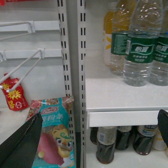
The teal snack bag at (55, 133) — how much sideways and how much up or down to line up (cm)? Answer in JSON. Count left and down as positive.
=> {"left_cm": 11.3, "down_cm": 30.3}
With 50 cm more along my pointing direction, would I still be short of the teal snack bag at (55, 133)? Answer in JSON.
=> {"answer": false}
